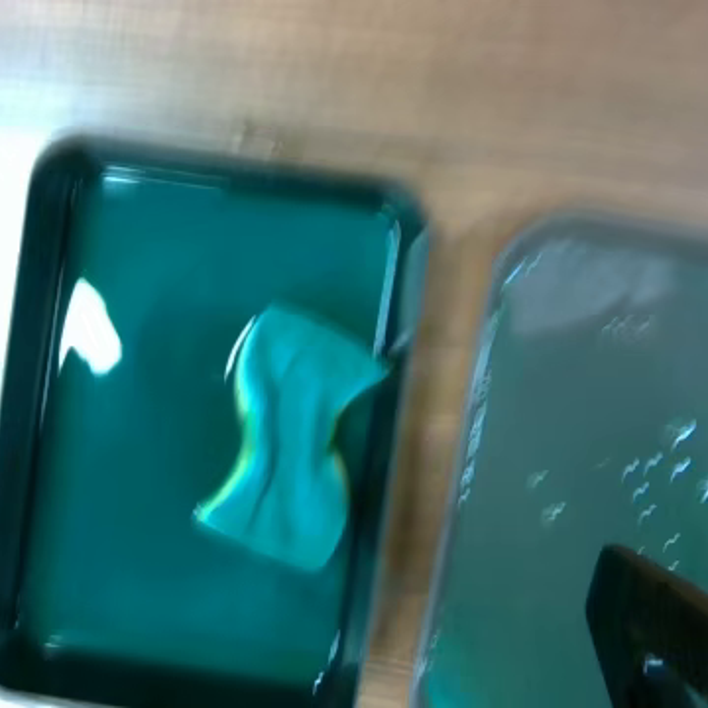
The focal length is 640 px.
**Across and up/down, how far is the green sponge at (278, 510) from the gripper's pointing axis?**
right: 0.1 in, then down: 5.1 in

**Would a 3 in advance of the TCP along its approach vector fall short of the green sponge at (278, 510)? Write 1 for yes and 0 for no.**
1

